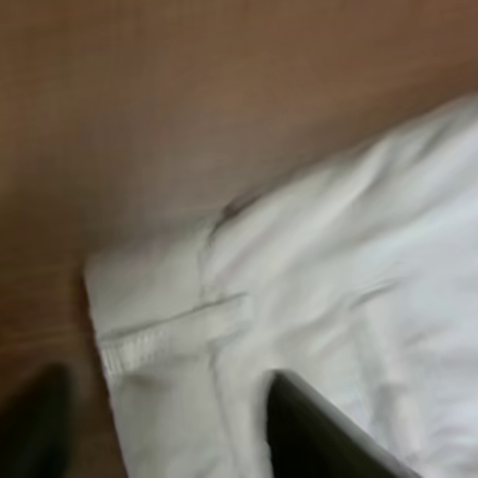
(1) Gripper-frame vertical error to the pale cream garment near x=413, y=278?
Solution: Go 3.0 centimeters down.
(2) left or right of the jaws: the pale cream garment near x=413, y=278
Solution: That's right.
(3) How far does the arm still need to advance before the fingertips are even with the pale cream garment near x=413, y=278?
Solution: About 8.6 centimeters, forward only.
